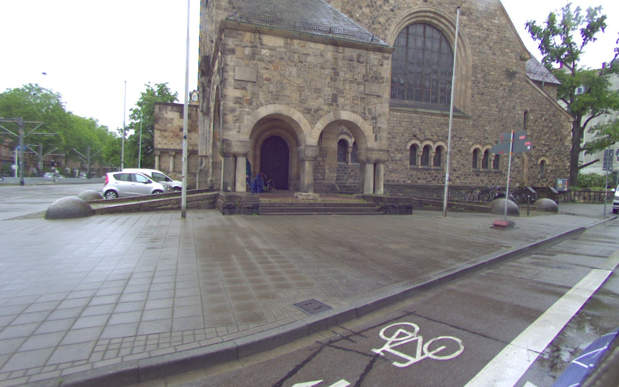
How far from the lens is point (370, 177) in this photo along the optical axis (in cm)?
1519

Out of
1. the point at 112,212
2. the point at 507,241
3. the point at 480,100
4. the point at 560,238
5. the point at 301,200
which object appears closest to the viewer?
the point at 507,241

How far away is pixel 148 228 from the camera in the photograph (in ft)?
28.3

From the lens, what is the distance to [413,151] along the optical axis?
2461 centimetres

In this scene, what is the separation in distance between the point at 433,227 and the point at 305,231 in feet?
13.1

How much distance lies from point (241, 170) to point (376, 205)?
17.5ft

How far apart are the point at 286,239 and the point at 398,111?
18.1 metres

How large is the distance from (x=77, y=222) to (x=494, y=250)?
10365 millimetres

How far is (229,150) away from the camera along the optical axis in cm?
1303

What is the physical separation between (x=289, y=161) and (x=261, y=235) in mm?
12542

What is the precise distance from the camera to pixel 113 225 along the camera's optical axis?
8.90 meters

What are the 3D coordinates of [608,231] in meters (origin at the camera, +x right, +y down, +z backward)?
(10.14, 1.23, -12.50)

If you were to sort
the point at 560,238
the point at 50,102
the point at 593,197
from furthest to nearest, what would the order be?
the point at 50,102 > the point at 593,197 > the point at 560,238

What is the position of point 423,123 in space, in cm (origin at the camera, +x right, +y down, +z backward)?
(772, -454, -2428)

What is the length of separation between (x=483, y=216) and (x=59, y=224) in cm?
1427

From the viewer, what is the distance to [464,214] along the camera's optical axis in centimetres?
1503

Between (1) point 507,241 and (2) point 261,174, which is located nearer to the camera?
(1) point 507,241

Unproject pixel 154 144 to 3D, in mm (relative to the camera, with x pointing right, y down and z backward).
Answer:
(-11750, -3571, -26568)

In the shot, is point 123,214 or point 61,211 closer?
point 61,211

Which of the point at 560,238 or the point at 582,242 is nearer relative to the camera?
the point at 582,242

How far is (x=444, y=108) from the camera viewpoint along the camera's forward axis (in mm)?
25113

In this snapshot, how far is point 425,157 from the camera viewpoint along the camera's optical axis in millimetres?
24871

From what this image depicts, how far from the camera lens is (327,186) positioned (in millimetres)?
20138
